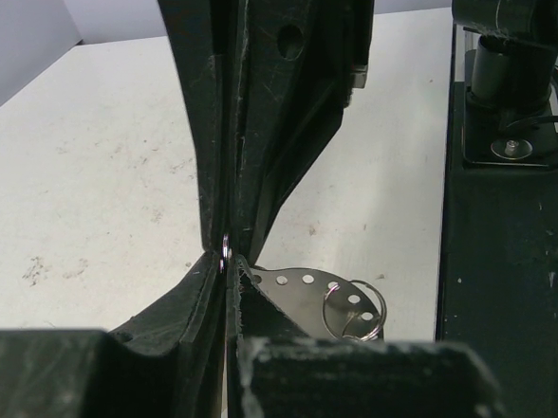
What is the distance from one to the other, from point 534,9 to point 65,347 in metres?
0.374

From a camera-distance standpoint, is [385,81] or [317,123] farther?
[385,81]

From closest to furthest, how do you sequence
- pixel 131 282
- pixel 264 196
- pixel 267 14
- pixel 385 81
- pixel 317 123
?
pixel 267 14 → pixel 264 196 → pixel 317 123 → pixel 131 282 → pixel 385 81

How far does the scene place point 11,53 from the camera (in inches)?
28.30

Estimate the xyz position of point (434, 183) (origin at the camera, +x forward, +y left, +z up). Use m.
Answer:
(0.363, -0.131, 0.022)

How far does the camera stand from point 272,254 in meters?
0.338

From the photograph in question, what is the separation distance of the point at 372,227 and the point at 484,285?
0.090 metres

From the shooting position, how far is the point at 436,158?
15.13 inches

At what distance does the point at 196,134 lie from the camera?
0.142 meters

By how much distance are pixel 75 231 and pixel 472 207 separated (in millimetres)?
367

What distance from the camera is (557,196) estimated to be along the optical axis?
331 mm

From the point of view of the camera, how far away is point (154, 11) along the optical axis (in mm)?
778

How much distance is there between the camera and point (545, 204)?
1.076ft

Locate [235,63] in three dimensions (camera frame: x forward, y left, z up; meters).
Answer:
(0.130, 0.014, 0.046)

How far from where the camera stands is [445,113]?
0.428 m

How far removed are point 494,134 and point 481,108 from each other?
0.036 metres

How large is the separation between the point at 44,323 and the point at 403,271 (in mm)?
293

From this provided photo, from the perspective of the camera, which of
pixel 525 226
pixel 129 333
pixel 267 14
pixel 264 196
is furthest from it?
pixel 525 226

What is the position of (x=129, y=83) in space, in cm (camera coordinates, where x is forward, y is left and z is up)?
(62.7, 23.5, 19.7)

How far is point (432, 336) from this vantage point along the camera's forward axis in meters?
0.269

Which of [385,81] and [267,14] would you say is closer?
[267,14]

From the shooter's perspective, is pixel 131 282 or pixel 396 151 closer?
pixel 131 282

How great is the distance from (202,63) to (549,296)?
0.868 feet
